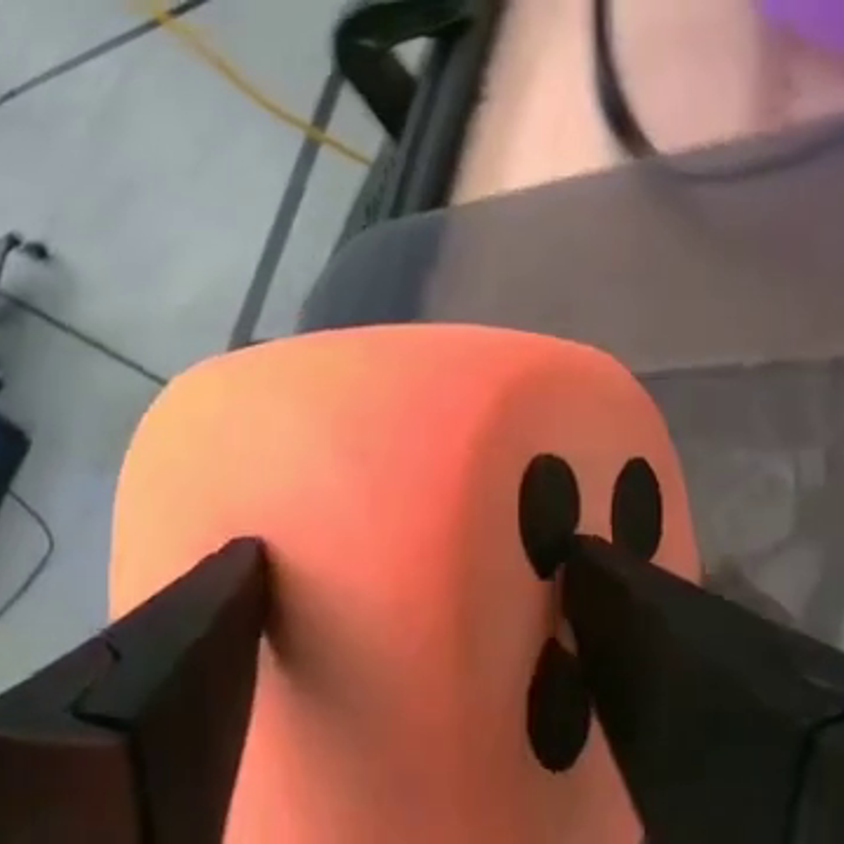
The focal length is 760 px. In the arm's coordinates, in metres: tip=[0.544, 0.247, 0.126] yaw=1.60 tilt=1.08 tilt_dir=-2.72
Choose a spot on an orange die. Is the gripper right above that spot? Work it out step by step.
Orange die: pixel (378, 563)
Going straight down, the gripper lands at: (406, 561)
Error right in the picture ≈ 0.007 m (as if seen from straight overhead; perspective puts the point's pixel left of the landing spot)
Error up in the picture ≈ -0.009 m
Picture right, in the arm's axes = (cos(yaw), sin(yaw)) = (cos(1.60), sin(1.60)) = (-0.029, 1.000)
Picture up, in the arm's axes = (-sin(yaw), cos(yaw)) = (-1.000, -0.029)
Move = error right × picture right + error up × picture up = 0.007 × (-0.029, 1.000) + (-0.009) × (-1.000, -0.029) = (0.009, 0.007) m
Target = tip + move = (0.544, 0.247) + (0.009, 0.007) = (0.553, 0.254) m
Length of the move = √(0.009² + 0.007²) = 0.011 m
Lined up (within 0.02 m)? 0.011 < 0.02, so yes
